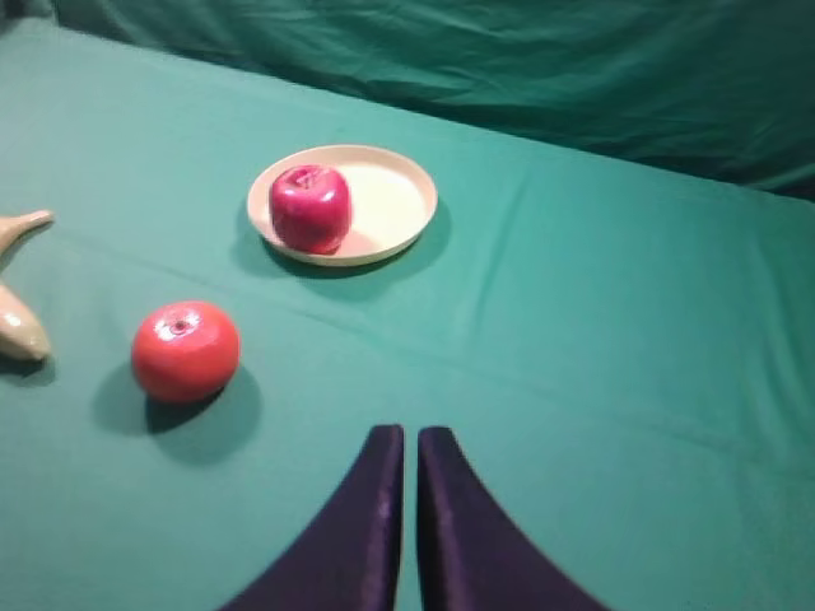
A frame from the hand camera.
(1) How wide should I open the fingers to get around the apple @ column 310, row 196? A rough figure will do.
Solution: approximately 7 centimeters
